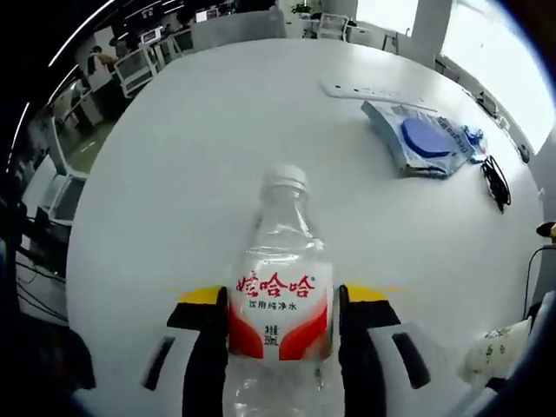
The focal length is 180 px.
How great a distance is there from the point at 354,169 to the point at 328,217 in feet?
0.206

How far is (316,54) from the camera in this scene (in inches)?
14.93

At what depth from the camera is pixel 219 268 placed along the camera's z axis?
13.2 centimetres

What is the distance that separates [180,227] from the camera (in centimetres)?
14.8

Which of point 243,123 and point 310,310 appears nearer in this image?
point 310,310

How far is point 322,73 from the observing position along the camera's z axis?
29.7cm

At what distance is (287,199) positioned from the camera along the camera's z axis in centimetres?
10.6

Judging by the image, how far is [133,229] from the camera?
0.145 meters

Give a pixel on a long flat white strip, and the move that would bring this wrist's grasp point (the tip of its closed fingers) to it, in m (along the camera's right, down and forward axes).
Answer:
[369,93], offset (0.161, -0.259, 0.139)

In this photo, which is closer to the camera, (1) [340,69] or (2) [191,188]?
(2) [191,188]

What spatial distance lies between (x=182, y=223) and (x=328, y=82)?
32.2cm

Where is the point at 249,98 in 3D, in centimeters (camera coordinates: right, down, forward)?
(-5.1, -16.5, 24.3)

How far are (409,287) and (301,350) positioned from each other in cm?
11.9

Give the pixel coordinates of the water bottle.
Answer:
(280, 287)

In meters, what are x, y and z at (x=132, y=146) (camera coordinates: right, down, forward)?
(-0.242, -0.097, 0.208)

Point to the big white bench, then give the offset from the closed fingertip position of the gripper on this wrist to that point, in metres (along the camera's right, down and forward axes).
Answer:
(174, 174), offset (-0.119, -0.087, 0.052)

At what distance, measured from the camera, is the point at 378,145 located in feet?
0.638

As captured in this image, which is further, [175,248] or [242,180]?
[242,180]

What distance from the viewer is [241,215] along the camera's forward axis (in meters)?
0.153

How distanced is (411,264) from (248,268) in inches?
5.56
